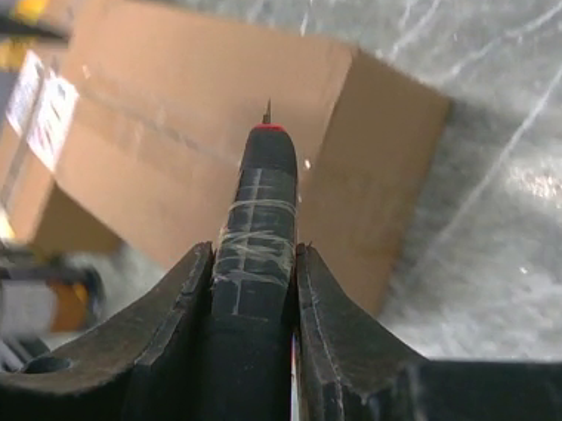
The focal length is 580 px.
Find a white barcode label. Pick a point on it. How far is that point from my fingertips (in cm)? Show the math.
Where the fingertips would meet: at (253, 259), depth: about 14.9 cm
White barcode label: at (58, 98), depth: about 52.0 cm
Ahead = object depth - fingertip depth = 52.0 - 14.9 = 37.1 cm
Right of the fingertips: about -18.9 cm
Down from the fingertips: about -9.9 cm
Total distance = sqrt(ahead^2 + right^2 + down^2) = sqrt(37.1^2 + (-18.9)^2 + (-9.9)^2) = 42.8 cm
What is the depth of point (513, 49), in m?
0.337
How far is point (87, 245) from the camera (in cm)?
56.9
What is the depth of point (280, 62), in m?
0.320
